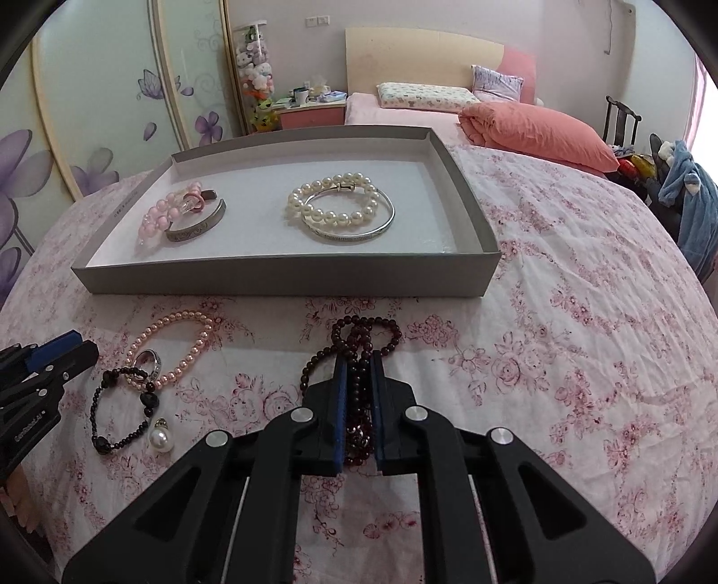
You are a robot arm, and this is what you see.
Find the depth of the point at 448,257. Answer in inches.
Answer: About 5.1 in
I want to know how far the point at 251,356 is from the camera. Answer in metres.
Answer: About 0.135 m
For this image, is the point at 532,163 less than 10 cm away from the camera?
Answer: No
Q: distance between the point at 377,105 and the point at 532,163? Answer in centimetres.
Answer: About 154.4 cm
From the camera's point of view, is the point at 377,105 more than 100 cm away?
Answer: Yes
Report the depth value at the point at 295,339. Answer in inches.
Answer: About 5.6 in
